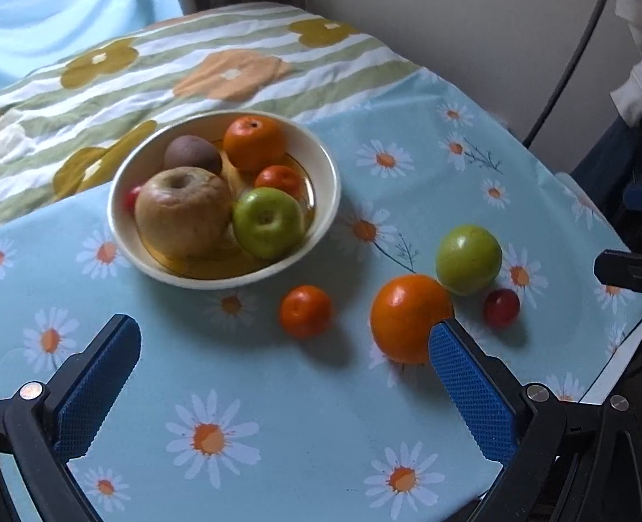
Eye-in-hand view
Query: Farther one, the spot at [575, 203] or the spot at [273, 241]?
[A] the spot at [575, 203] [B] the spot at [273, 241]
Result: A
Query: Estimate the distance between the camera and the spot at [299, 142].
[A] 49.0 centimeters [B] 31.0 centimeters [C] 122.4 centimeters [D] 77.5 centimeters
Result: B
Query: the depth at the spot at [83, 245]?
[A] 18.4 centimeters [B] 25.9 centimeters
Result: B
Query: How far is the spot at [273, 241] from the spot at [83, 245]?
[A] 8.8 centimeters [B] 18.6 centimeters
Result: B
Query: Need depth of the spot at [184, 244] from the camera.
[A] 21.7 centimeters [B] 101.7 centimeters [C] 47.0 centimeters [D] 10.1 centimeters
Result: A
Query: I'm trying to figure out if the spot at [78, 92] or the spot at [325, 350] is closer to the camera. Which?
[A] the spot at [78, 92] [B] the spot at [325, 350]
Result: B
Query: How far is it from the spot at [575, 203] over to the spot at [78, 92]?
[A] 107.5 centimeters [B] 52.2 centimeters
Result: A
